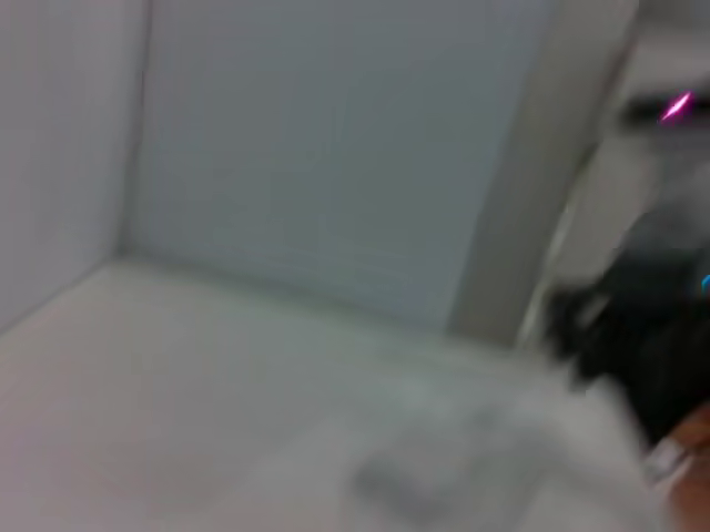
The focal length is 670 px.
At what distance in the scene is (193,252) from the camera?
2.990 ft

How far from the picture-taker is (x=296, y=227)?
883 millimetres

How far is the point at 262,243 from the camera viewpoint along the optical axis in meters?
0.896

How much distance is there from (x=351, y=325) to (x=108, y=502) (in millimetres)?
442

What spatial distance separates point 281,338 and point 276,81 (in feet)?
1.023

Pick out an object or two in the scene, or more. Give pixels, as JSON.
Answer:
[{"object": "pale post", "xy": [533, 188]}]

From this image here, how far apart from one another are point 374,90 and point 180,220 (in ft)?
1.006

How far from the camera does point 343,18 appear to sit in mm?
789

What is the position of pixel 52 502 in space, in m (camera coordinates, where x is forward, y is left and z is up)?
(0.486, 0.210, -0.167)

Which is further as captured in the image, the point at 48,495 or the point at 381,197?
the point at 381,197

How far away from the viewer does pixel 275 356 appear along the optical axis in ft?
2.480

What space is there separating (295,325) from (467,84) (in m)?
0.361

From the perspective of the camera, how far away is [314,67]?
812 millimetres

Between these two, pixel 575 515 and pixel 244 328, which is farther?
pixel 244 328

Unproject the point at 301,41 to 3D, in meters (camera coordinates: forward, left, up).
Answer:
(0.803, 0.055, 0.270)

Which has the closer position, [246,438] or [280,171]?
[246,438]

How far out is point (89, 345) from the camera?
0.694 m

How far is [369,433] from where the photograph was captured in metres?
0.663
